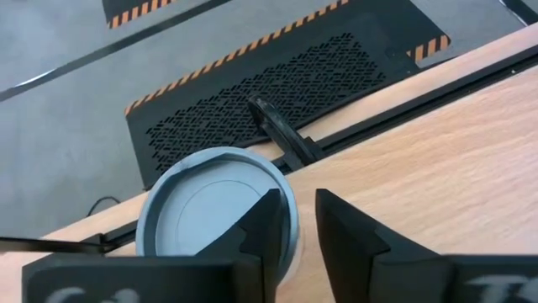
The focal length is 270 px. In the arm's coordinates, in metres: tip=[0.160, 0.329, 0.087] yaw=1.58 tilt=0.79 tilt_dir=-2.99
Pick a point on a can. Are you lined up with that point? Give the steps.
Can: at (206, 202)
Going straight down, the gripper lands at: (296, 201)
Error right in the picture ~ -0.037 m
Error up in the picture ~ 0.000 m
Picture right, in the arm's axes = (cos(yaw), sin(yaw)) = (cos(1.58), sin(1.58)) = (-0.009, 1.000)
Picture up, in the arm's axes = (-sin(yaw), cos(yaw)) = (-1.000, -0.009)
Move = error right * picture right + error up * picture up = -0.037 * (-0.009, 1.000) + 0.000 * (-1.000, -0.009) = (0.000, -0.037) m
Target = tip + move = (0.160, 0.329) + (0.000, -0.037) = (0.160, 0.292) m
Length of the move = sqrt(0.000**2 + (-0.037)**2) = 0.037 m
Lined up (within 0.02 m)? 0.037 >= 0.02, so no
